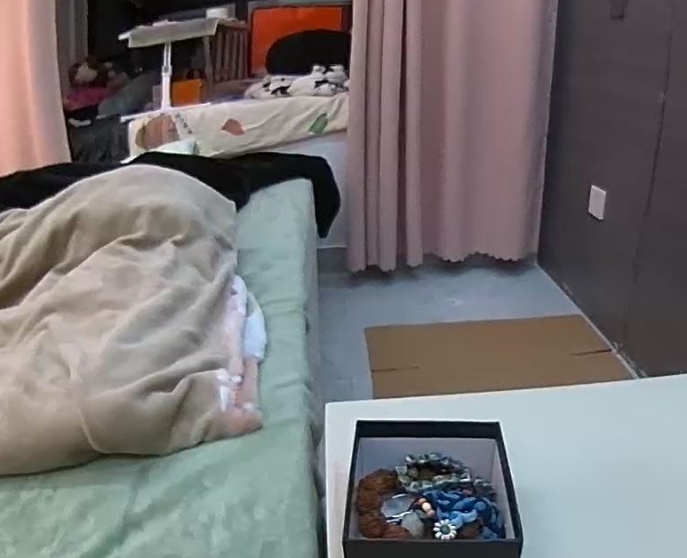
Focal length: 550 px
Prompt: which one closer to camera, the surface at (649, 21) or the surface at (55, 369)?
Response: the surface at (55, 369)

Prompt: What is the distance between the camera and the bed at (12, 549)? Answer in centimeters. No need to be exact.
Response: approx. 35 centimetres

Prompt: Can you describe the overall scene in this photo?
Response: This is a bedroom with a bed on the left, covered in a pale green sheet and a rumpled beige blanket. Pink curtains hang at the back, with a cluttered sleeping area visible between them. A white surface in the front holds an open dark box of bracelets and similar items.

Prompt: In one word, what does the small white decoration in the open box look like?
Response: Flower

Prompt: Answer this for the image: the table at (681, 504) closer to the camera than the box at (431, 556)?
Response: nope

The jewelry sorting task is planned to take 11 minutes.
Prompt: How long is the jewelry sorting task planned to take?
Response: 11 minutes

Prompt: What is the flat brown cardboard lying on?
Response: The floor

